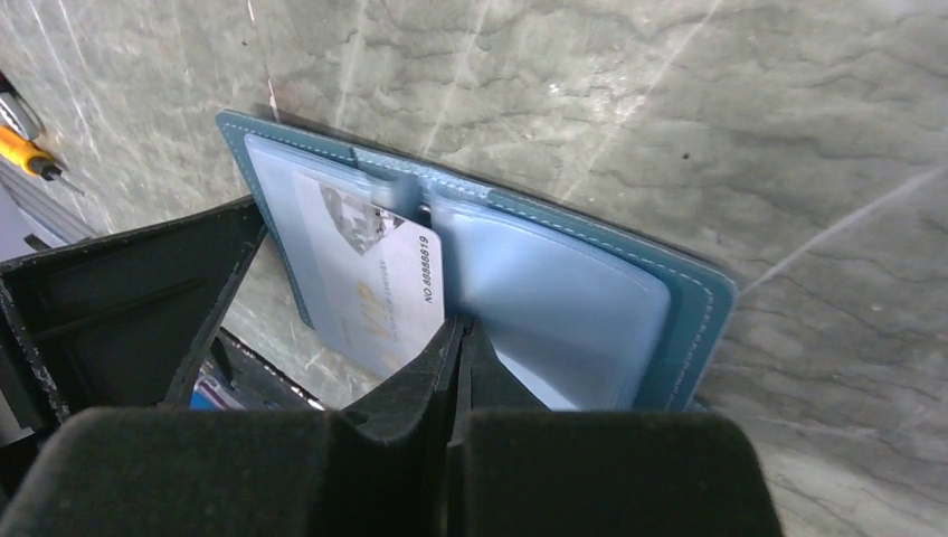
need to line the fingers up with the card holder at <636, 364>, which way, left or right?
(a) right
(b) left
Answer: (a)
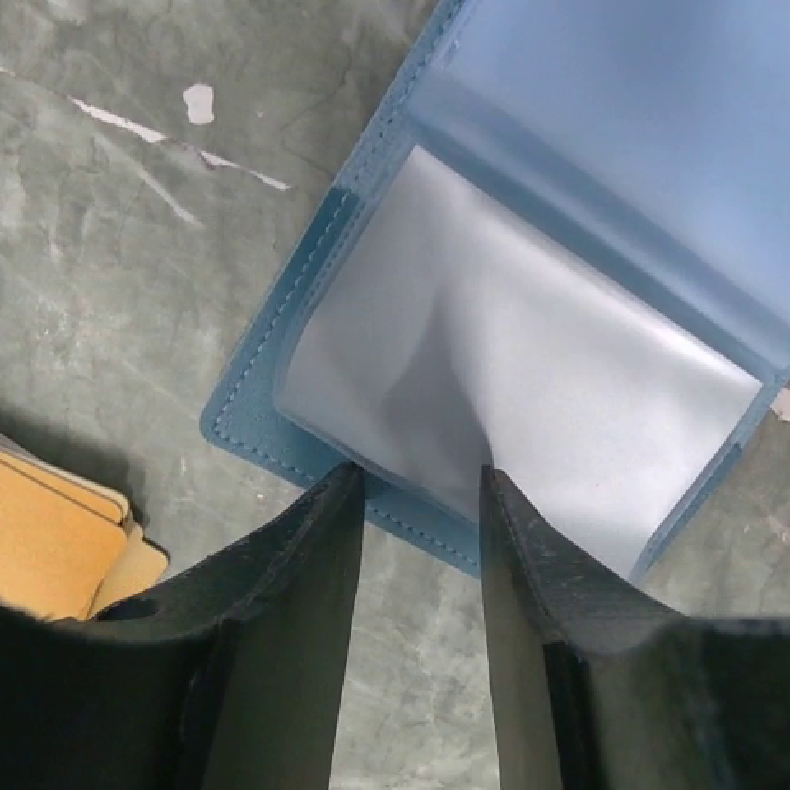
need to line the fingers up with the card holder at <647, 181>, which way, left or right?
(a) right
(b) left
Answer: (a)
